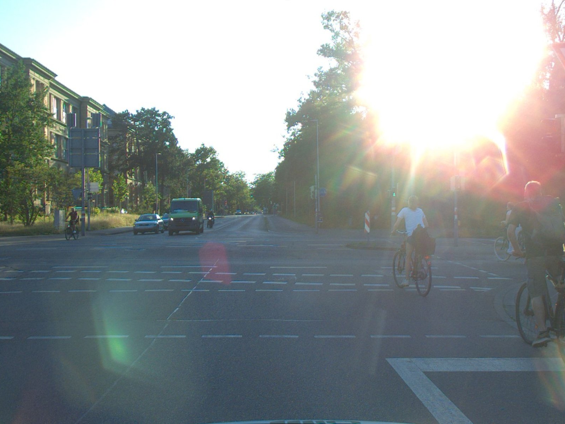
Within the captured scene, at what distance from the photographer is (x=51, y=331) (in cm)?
735

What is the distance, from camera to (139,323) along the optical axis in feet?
25.5

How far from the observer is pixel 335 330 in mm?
7463

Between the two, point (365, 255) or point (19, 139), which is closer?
point (365, 255)

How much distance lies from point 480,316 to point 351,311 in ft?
6.11

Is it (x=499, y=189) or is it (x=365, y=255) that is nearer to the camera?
(x=365, y=255)

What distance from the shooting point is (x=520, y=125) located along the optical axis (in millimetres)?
46382

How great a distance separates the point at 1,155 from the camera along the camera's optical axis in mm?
40867

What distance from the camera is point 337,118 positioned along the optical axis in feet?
161

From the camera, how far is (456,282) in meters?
12.1

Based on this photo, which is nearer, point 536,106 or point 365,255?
point 365,255

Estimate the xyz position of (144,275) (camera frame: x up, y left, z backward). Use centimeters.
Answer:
(-144, 328, -1361)

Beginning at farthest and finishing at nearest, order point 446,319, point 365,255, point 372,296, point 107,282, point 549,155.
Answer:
point 549,155 → point 365,255 → point 107,282 → point 372,296 → point 446,319

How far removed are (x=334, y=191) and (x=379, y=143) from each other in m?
6.52

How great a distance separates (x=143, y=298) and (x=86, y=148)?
32.1m

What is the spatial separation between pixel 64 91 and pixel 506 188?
54.5 metres

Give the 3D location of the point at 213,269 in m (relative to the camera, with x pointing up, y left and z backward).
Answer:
(-1.42, 1.79, -14.74)

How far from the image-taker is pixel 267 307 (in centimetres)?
902

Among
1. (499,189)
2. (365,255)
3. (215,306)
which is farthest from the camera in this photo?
(499,189)

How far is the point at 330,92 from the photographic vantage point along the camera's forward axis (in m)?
49.0

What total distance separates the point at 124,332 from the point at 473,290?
22.1 feet

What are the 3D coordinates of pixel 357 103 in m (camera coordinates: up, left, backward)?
(8.11, -5.93, -44.68)

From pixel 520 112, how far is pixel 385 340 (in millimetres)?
42957
